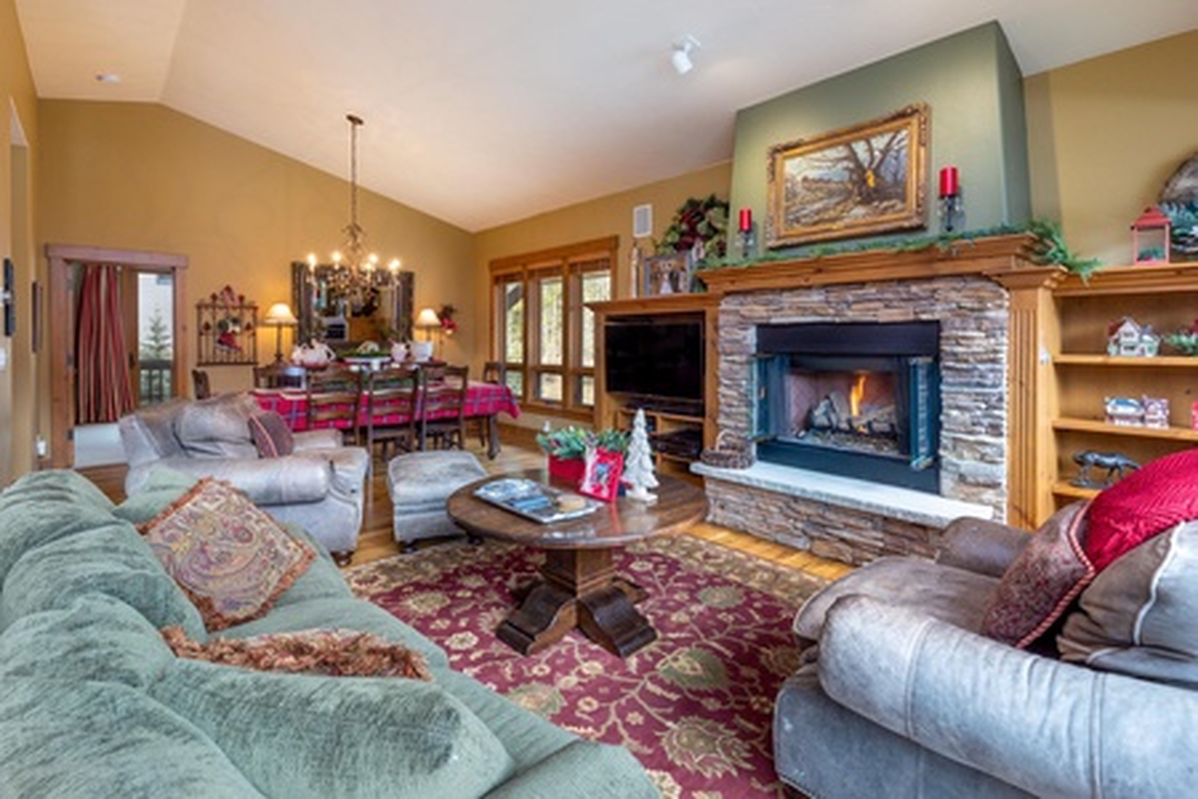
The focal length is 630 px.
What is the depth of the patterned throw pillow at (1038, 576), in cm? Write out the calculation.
Edge pixels: (1089, 503), (986, 636)
Real span ≈ 35.7 cm
Span in the image = sqrt((1089 - 986)^2 + (636 - 503)^2) = 168 px
Distance = focal length * real span / span in the image = 630 * 35.7 / 168 = 133.9 cm
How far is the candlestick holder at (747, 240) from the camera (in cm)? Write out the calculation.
Edge pixels: (747, 230), (749, 259)
Real span ≈ 19.8 cm
Span in the image = sqrt((749 - 747)^2 + (259 - 230)^2) = 29 px
Distance = focal length * real span / span in the image = 630 * 19.8 / 29 = 430.1 cm
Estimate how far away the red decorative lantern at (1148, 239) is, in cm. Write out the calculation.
Edge pixels: (1152, 206), (1151, 265)
Real span ≈ 28.2 cm
Span in the image = sqrt((1152 - 1151)^2 + (265 - 206)^2) = 59 px
Distance = focal length * real span / span in the image = 630 * 28.2 / 59 = 301.1 cm
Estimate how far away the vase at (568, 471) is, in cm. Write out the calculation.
Edge pixels: (547, 470), (584, 470)
Real span ≈ 17.5 cm
Span in the image = 584 - 547 = 37 px
Distance = focal length * real span / span in the image = 630 * 17.5 / 37 = 298.0 cm
